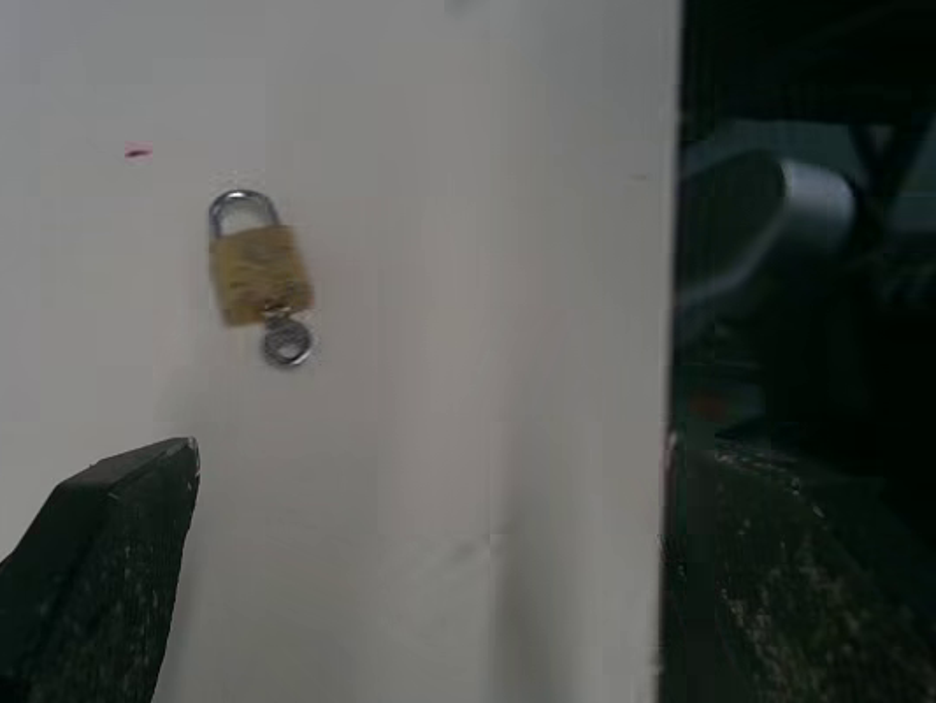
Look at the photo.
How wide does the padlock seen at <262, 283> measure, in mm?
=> 23 millimeters
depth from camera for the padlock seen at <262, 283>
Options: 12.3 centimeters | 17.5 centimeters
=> 17.5 centimeters
